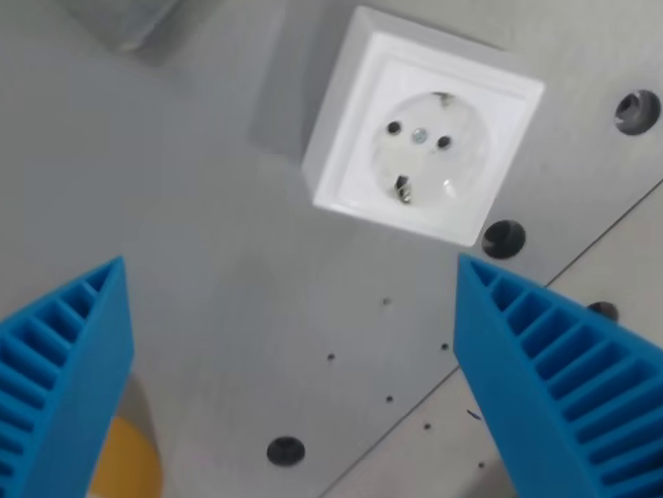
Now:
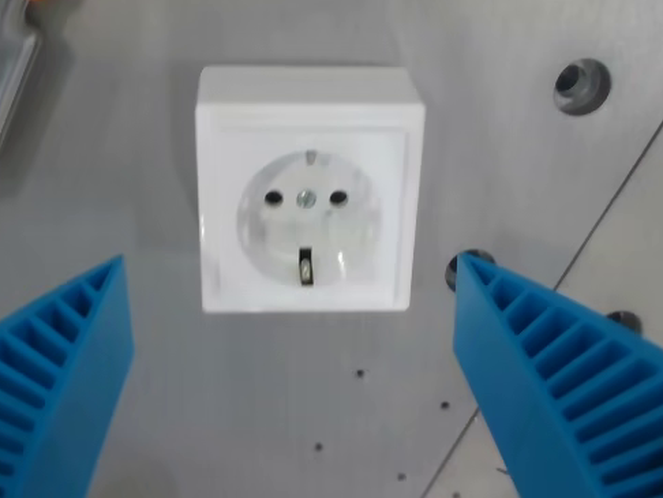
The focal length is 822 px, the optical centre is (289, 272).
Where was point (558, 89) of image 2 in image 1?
[618, 109]
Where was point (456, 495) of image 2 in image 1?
[427, 426]
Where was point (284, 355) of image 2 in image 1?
[332, 269]
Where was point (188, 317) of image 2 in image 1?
[266, 214]
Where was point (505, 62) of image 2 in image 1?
[588, 74]
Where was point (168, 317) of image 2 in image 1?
[249, 210]
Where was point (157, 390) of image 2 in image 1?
[216, 272]
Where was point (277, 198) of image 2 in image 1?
[396, 129]
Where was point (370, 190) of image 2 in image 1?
[480, 140]
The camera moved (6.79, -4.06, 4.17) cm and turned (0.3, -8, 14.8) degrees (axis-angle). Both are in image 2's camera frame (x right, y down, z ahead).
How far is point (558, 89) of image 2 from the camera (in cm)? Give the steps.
Same point in image 1: (618, 109)
Lens distortion: small
Corrected for the turn = (618, 109) rotated by (-0.3, 8, -14.8) degrees = (701, 4)
Shift in x = 701 - 558 = 143 px
Pixels from centre = 701 - 289 = 412 px
Depth = (focal length · move right - pixels from centre · move ahead) / shift = (822 · 6.79 - 412 · 4.17) / 143 = (5581.38 - 1718.04) / 143 = 3863.34 / 143 = 27.0 cm
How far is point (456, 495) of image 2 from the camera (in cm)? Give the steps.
Same point in image 1: (427, 426)
Lens distortion: small
Corrected for the turn = (427, 426) rotated by (-0.3, 8, -14.8) degrees = (585, 379)
Shift in x = 585 - 456 = 129 px
Pixels from centre = 585 - 289 = 296 px
Depth = (focal length · move right - pixels from centre · move ahead) / shift = (822 · 6.79 - 296 · 4.17) / 129 = (5581.38 - 1234.32) / 129 = 4347.06 / 129 = 33.7 cm
